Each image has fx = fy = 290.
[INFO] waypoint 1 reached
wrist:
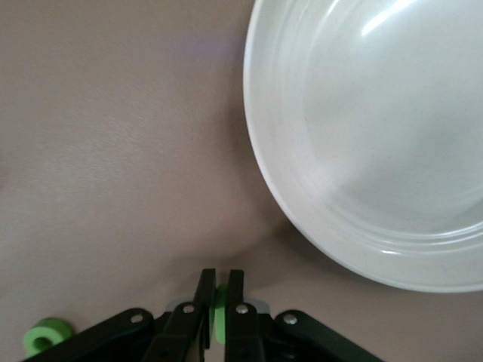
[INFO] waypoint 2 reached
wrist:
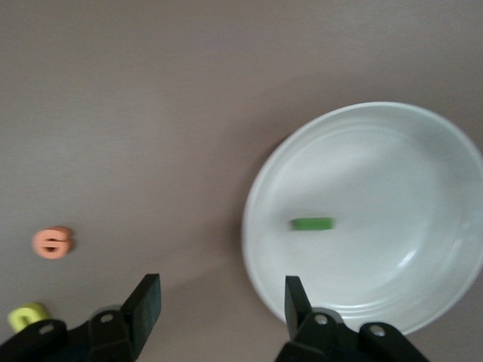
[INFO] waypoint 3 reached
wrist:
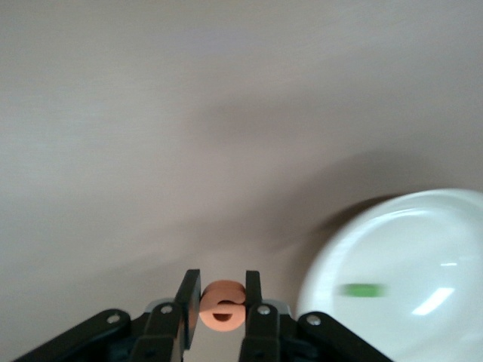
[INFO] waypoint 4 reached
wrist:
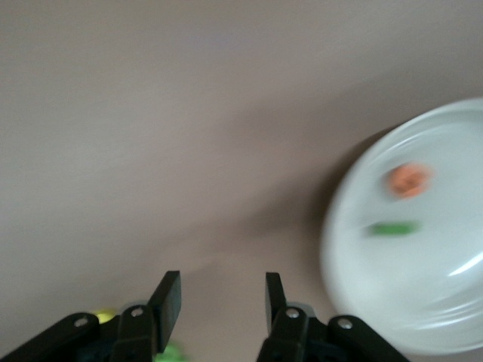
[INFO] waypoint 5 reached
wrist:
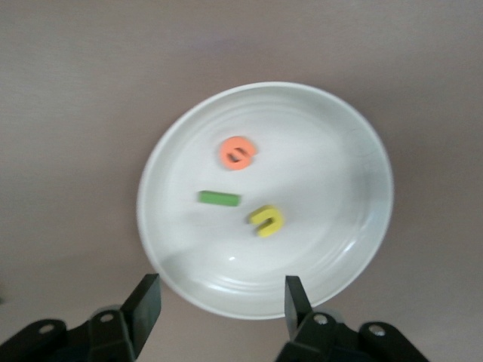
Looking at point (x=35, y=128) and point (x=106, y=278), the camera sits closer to point (x=35, y=128).
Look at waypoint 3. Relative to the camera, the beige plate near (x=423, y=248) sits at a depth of 9.7 inches.
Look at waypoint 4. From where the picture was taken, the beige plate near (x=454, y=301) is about 9.7 inches away.
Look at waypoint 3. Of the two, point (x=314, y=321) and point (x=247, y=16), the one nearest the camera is point (x=314, y=321).
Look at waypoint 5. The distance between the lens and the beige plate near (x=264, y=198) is 9.6 inches.
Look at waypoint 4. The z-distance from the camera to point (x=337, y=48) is 8.2 inches.
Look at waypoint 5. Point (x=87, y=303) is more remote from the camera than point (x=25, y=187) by 1.4 inches.
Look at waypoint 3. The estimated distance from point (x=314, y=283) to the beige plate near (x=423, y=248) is 4.1 inches.
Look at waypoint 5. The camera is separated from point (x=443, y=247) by 11.2 inches.
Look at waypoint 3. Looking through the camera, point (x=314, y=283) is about 8.9 inches away.
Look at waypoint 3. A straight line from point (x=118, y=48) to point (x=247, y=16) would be 3.6 inches long.
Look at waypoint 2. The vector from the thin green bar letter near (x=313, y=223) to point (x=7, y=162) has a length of 9.9 inches.
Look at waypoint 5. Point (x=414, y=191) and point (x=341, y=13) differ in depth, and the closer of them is point (x=341, y=13).
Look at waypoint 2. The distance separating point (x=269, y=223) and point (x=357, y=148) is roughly 3.6 inches.
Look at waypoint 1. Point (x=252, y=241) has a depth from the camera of 6.5 inches.
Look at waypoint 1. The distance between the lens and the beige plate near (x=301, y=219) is 5.4 inches.
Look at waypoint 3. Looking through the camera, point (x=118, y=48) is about 7.8 inches away.
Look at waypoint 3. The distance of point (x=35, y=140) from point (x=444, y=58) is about 12.2 inches.
